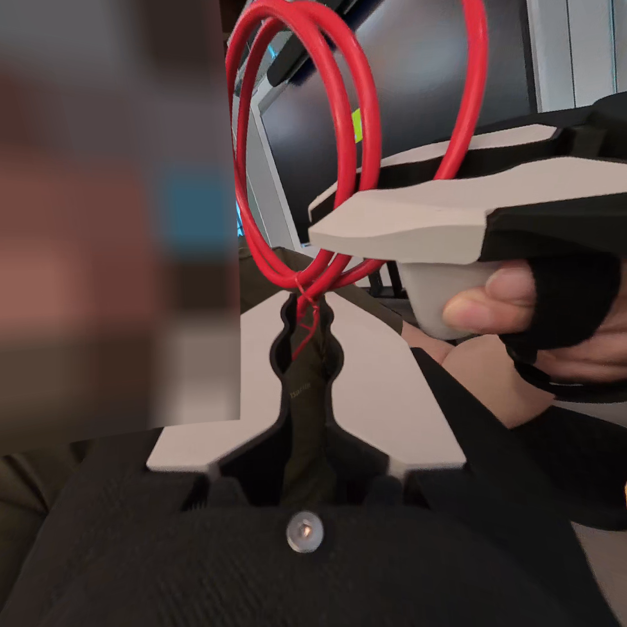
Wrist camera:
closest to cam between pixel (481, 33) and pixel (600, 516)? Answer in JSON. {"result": "pixel (481, 33)"}
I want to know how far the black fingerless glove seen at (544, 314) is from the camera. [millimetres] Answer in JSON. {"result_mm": 95}
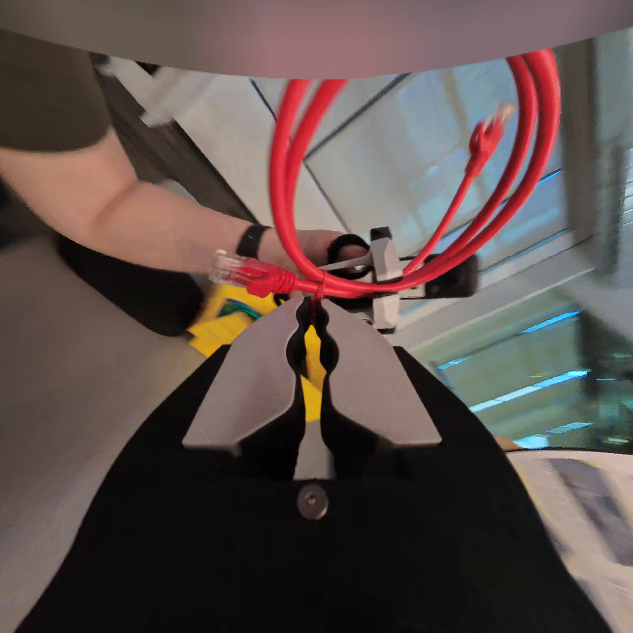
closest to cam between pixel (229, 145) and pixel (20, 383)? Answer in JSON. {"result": "pixel (20, 383)"}
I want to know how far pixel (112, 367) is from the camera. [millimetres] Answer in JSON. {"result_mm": 290}
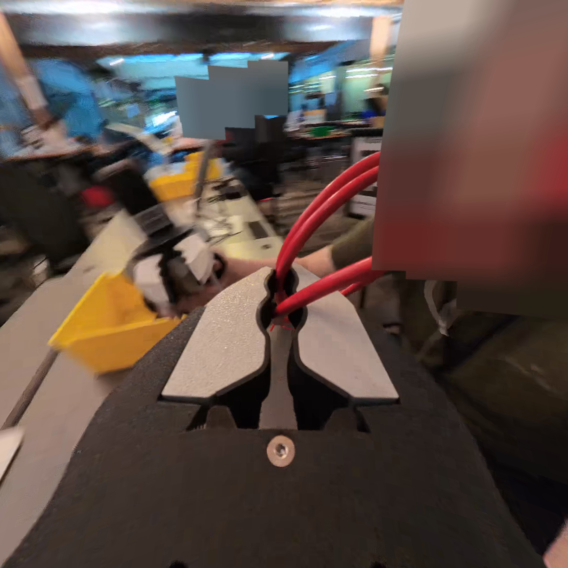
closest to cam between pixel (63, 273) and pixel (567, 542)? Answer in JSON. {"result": "pixel (567, 542)"}
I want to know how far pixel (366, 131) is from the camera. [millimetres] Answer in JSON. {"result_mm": 780}
